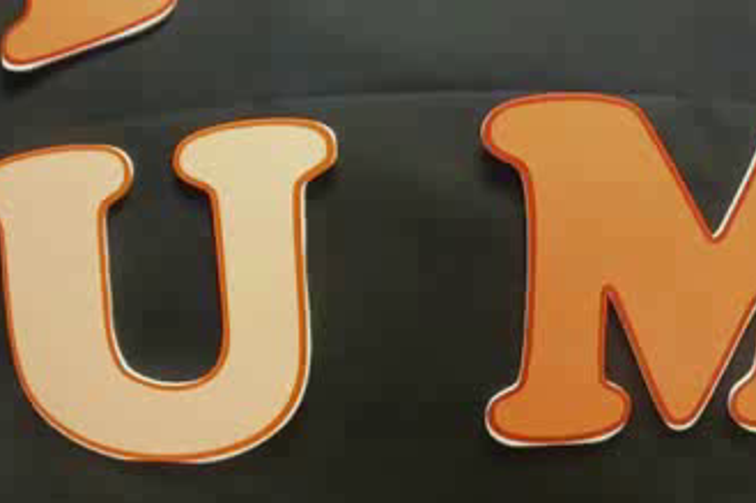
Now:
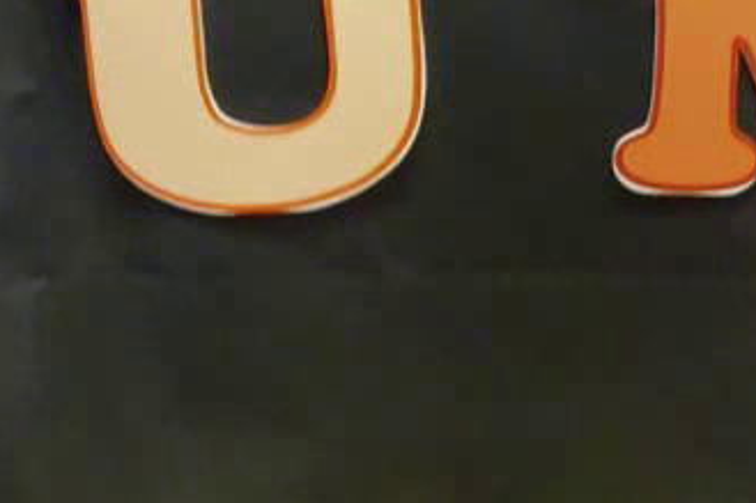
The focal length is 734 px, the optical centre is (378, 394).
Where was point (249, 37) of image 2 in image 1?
[152, 289]
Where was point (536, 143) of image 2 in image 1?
[419, 394]
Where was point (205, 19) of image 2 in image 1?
[112, 268]
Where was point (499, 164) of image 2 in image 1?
[379, 416]
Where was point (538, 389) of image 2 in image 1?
out of view
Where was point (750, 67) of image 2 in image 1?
[618, 315]
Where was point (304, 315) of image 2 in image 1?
out of view
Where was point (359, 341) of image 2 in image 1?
out of view
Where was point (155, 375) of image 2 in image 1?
out of view
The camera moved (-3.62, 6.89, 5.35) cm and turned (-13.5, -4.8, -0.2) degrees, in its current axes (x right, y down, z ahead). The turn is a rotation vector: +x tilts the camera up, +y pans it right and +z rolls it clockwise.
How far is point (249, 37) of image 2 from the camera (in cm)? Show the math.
Same point in image 1: (152, 289)
Lens distortion: too large to triangulate
Estimated depth ≈ 44.4 cm
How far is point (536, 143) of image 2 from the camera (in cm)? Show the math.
Same point in image 1: (419, 394)
Lens distortion: too large to triangulate
Estimated depth ≈ 45.8 cm
